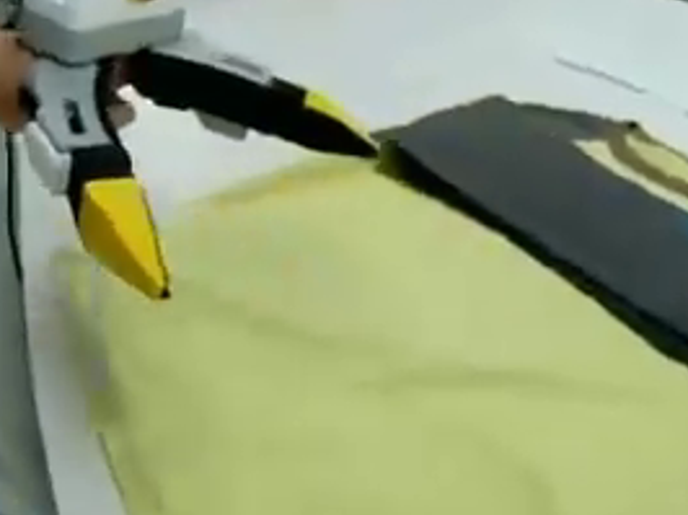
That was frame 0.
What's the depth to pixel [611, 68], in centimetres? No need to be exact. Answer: around 54 cm
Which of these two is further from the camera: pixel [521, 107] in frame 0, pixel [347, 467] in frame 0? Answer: pixel [521, 107] in frame 0
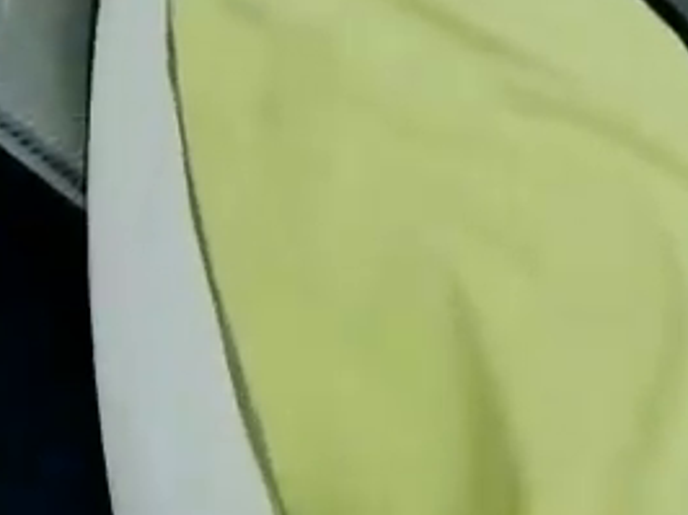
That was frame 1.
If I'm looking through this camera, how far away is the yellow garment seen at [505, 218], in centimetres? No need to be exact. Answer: around 16 cm
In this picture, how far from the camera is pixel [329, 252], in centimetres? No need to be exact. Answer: around 15 cm
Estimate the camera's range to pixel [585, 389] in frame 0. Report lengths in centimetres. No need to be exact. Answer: around 22 cm
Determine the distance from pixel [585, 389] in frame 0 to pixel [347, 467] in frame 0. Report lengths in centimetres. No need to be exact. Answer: around 11 cm
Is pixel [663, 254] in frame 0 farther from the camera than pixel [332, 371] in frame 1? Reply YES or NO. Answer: YES
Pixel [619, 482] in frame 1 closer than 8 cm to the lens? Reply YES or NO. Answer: NO
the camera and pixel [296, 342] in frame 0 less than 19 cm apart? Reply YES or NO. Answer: NO
